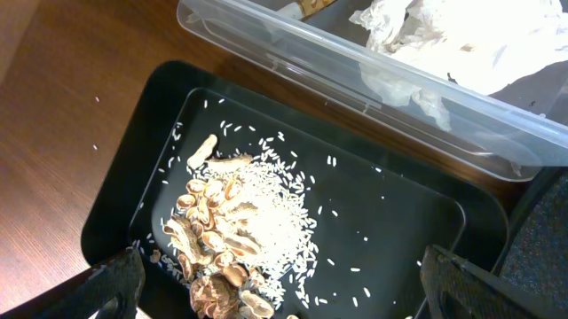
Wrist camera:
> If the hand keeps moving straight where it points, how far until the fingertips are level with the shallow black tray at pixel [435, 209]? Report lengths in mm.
92
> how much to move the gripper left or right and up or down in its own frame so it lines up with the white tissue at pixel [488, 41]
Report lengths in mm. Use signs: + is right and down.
(126, -61)
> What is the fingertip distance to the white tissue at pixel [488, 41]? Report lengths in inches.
7.3
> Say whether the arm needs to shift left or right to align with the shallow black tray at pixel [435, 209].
right
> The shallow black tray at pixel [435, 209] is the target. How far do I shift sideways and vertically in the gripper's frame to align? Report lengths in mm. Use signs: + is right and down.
(104, 45)
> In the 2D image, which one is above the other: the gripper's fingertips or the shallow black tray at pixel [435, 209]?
the shallow black tray at pixel [435, 209]
